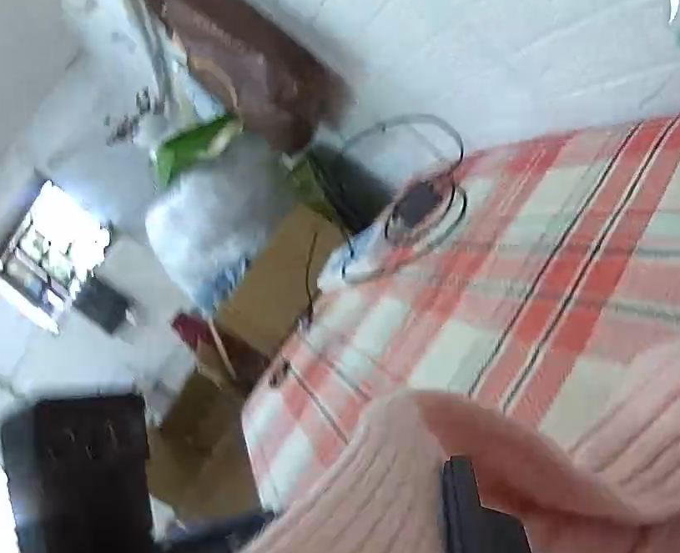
[request] If you measured from the camera, how much farther would the spot at pixel [57, 272] be than the spot at pixel [229, 257] (inches)?
[reply] ~41.2 inches.
[request] distance from camera to the spot at pixel [481, 337] (inches)?
[reply] ~17.2 inches.
[request] Is it the spot at pixel [678, 529] or the spot at pixel [524, 199] that's closer to the camera?
[reply] The spot at pixel [678, 529].
[request] How far into the scene is the spot at pixel [182, 147], counting from the camera (inches)?
[reply] ~46.4 inches.
